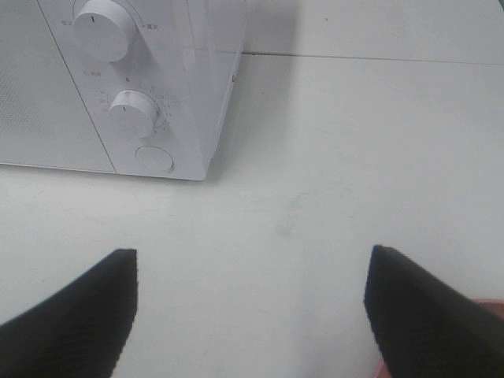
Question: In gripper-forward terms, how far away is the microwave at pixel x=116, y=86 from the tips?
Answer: 21.6 centimetres.

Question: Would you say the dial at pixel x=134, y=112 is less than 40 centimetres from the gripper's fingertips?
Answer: Yes.

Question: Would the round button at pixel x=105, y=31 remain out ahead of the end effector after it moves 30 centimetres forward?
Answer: No.

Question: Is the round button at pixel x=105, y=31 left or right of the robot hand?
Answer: Left.

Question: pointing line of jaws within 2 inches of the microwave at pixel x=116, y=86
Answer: No.

